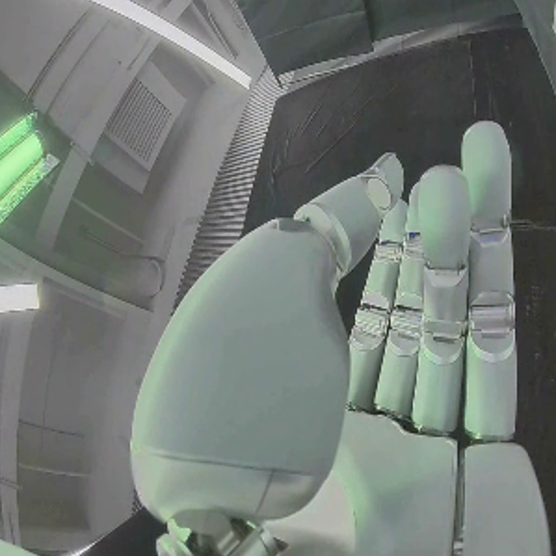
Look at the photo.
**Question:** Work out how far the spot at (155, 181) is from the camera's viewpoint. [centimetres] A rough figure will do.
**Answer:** 168cm

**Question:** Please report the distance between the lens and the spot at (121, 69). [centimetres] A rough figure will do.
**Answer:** 121cm

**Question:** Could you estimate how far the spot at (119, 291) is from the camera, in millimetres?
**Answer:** 1527mm

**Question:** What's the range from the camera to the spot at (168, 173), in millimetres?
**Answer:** 1689mm

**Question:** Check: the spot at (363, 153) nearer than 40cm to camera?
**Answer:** Nope

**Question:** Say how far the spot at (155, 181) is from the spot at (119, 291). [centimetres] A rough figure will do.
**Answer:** 65cm

